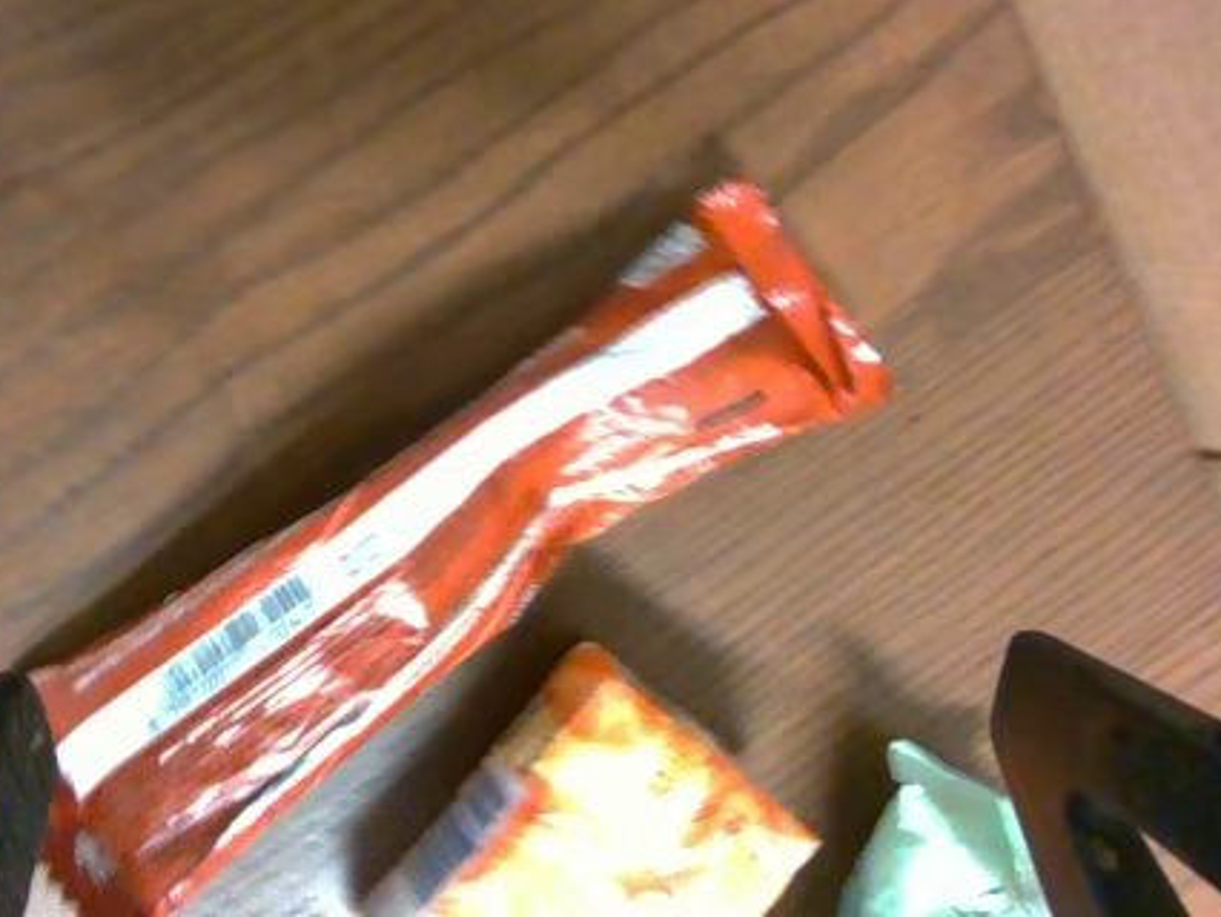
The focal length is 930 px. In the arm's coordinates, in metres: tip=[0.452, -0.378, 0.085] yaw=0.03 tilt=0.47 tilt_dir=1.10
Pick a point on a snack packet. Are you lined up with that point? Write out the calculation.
Snack packet: at (606, 821)
Going straight down, the gripper lands at: (402, 587)
Error right in the image ≈ 0.036 m
Error up in the image ≈ -0.041 m
Image right, in the arm's axes = (cos(yaw), sin(yaw)) = (cos(0.03), sin(0.03)) = (1.000, 0.030)
Image up, in the arm's axes = (-sin(yaw), cos(yaw)) = (-0.030, 1.000)
Move = error right × image right + error up × image up = 0.036 × (1.000, 0.030) + (-0.041) × (-0.030, 1.000) = (0.037, -0.040) m
New position = tip + move = (0.452, -0.378) + (0.037, -0.040) = (0.489, -0.418) m
Length of the move = √(0.037² + (-0.040)²) = 0.054 m
Lined up (within 0.02 m)? 0.054 ≥ 0.02, so no
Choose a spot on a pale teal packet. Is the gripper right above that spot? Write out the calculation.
Pale teal packet: at (944, 863)
Going straight down, the gripper lands at: (402, 587)
Error right in the image ≈ 0.116 m
Error up in the image ≈ -0.065 m
Image right, in the arm's axes = (cos(yaw), sin(yaw)) = (cos(0.03), sin(0.03)) = (1.000, 0.030)
Image up, in the arm's axes = (-sin(yaw), cos(yaw)) = (-0.030, 1.000)
Move = error right × image right + error up × image up = 0.116 × (1.000, 0.030) + (-0.065) × (-0.030, 1.000) = (0.118, -0.062) m
New position = tip + move = (0.452, -0.378) + (0.118, -0.062) = (0.570, -0.440) m
Length of the move = √(0.118² + (-0.062)²) = 0.133 m
Lined up (within 0.02 m)? 0.133 ≥ 0.02, so no
